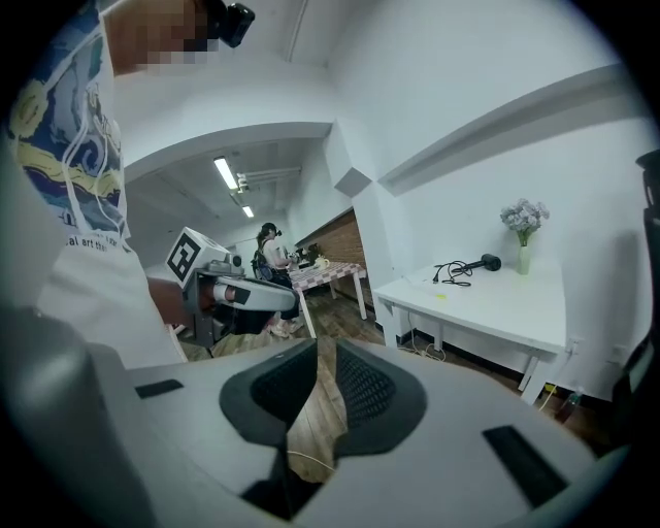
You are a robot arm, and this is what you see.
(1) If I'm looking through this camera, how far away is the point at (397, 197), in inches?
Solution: The depth is 49.2 in.
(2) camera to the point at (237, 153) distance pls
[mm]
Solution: I'd say 2298 mm.
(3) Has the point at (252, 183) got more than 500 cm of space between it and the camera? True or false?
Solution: false
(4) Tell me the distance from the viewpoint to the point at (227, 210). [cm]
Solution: Looks like 498.7 cm.
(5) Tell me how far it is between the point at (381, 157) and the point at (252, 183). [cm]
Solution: Approximately 326.4 cm.
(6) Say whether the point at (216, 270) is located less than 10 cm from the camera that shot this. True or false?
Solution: false
